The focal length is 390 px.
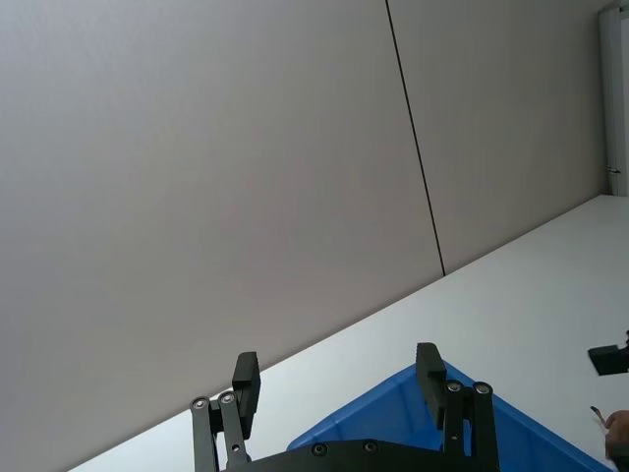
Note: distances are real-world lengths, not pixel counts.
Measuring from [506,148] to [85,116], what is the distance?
668mm

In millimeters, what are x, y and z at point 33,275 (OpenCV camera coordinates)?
(-338, 55, 460)

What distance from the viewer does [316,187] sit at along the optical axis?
1.908 feet

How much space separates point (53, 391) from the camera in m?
0.483

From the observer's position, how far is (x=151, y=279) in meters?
0.514

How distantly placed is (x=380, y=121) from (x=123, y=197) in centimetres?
38.4

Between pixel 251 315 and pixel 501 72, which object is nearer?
pixel 251 315

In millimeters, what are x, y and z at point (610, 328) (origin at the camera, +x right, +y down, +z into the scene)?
(353, 118, 459)

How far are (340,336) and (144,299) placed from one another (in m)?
0.290

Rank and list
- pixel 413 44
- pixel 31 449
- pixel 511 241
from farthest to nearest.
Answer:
pixel 511 241 → pixel 413 44 → pixel 31 449

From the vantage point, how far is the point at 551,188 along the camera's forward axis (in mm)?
761

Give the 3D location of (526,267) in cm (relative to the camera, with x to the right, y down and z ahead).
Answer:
(34.7, 6.2, 63.5)

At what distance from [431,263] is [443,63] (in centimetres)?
33.5

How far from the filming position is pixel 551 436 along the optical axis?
0.949ft

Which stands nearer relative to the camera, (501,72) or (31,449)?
(31,449)

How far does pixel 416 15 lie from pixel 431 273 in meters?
0.425

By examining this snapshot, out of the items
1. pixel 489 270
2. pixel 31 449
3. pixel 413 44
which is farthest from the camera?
pixel 489 270

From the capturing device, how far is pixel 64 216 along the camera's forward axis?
463 millimetres

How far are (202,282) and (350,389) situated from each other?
244 millimetres

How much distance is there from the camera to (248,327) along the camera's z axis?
0.575 meters

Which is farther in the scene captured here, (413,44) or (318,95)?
(413,44)

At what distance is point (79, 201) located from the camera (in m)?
0.467

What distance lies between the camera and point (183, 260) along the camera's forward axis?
0.525 meters
